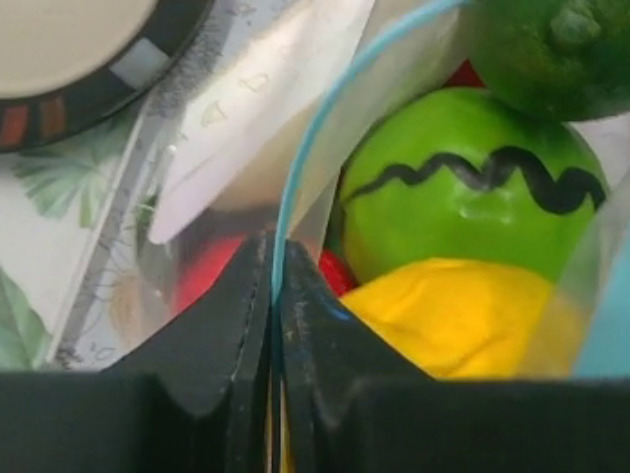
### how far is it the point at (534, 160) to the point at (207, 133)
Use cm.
Roughly 9.5 cm.

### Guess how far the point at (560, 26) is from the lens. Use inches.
Somewhere near 7.1 in.

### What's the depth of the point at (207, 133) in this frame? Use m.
It's roughly 0.213 m from the lens.

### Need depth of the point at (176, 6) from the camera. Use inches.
The camera is 13.5 in from the point at (176, 6).

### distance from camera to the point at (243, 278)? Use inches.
Around 4.6 in.

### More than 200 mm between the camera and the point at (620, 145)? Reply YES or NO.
YES

